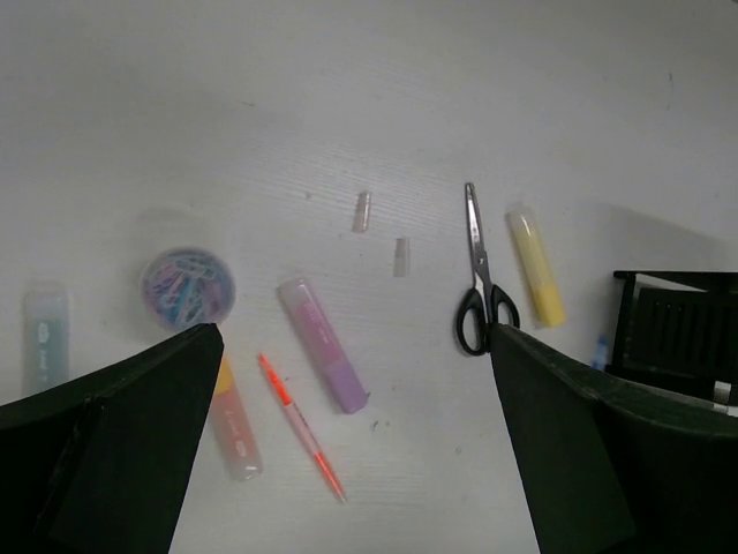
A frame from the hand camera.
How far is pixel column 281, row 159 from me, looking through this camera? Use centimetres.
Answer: 35.3 centimeters.
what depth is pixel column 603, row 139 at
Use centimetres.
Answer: 46.3 centimeters.
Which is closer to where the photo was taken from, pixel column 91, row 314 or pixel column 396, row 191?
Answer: Pixel column 91, row 314.
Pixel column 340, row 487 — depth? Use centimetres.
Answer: 37.8 centimeters.
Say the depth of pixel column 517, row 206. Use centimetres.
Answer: 42.9 centimeters.
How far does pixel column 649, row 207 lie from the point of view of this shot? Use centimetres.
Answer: 48.9 centimeters.
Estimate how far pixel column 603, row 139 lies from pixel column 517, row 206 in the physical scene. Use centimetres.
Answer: 13.1 centimeters.
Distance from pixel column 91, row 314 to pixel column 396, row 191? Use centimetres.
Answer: 25.0 centimeters.
